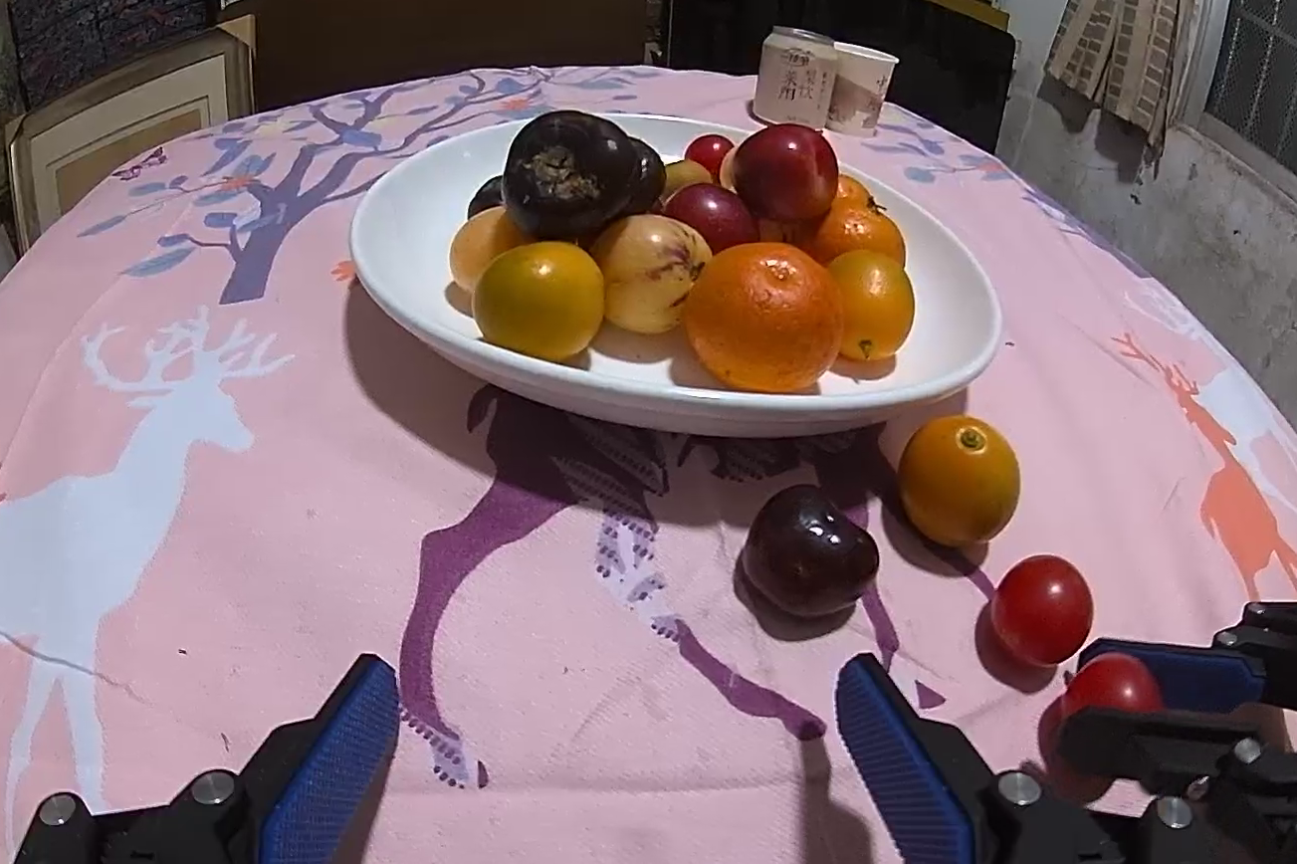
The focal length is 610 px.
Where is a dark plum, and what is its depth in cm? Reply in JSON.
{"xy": [809, 552], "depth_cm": 13.5}
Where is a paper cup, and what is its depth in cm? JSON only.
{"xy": [864, 87], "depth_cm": 41.6}
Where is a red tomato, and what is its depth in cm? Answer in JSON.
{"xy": [1043, 609], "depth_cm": 12.6}
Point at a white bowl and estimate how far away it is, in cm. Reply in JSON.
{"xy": [396, 244], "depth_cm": 20.8}
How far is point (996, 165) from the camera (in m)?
0.425
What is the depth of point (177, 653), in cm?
12.1
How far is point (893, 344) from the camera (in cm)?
18.8
